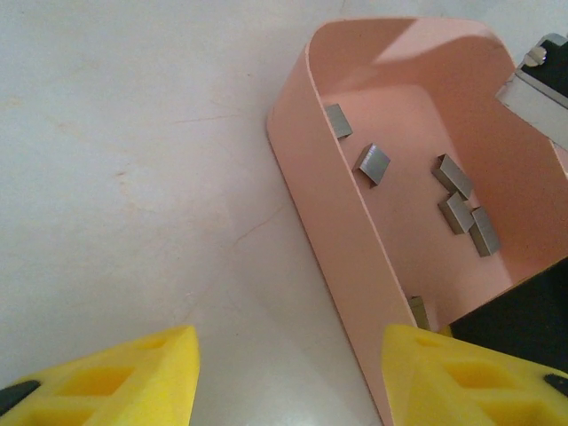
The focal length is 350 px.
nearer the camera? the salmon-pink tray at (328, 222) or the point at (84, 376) point at (84, 376)
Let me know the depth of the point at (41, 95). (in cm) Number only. 10.8
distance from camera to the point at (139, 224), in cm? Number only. 11.3
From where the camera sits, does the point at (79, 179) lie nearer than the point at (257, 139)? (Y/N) Y.
